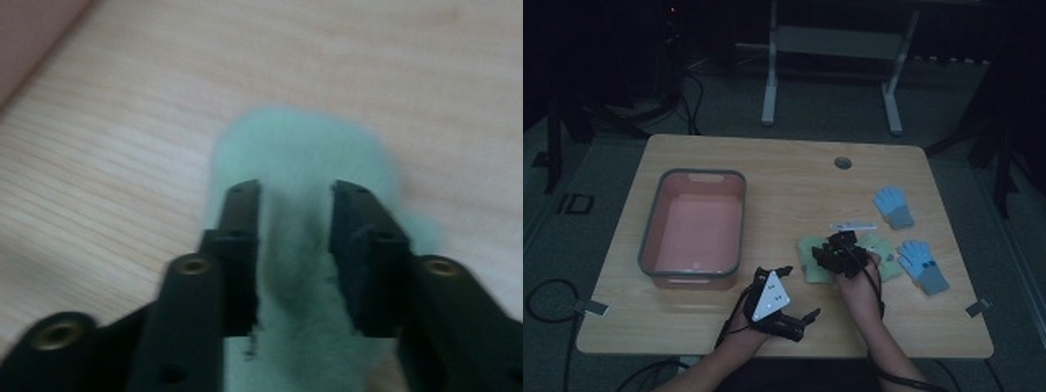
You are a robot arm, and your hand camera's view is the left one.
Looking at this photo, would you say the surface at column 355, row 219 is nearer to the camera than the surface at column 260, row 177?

yes

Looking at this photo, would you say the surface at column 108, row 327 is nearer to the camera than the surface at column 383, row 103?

yes

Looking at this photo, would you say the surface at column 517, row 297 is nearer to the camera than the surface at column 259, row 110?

yes

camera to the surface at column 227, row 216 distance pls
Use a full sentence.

The photo places the surface at column 227, row 216 at a depth of 8.4 centimeters.

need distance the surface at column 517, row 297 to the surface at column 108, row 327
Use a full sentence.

The surface at column 108, row 327 lies at a distance from the surface at column 517, row 297 of about 12.4 centimeters.

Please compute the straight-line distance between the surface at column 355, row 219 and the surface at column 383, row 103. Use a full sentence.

The real-world distance between the surface at column 355, row 219 and the surface at column 383, row 103 is approximately 9.1 centimeters.

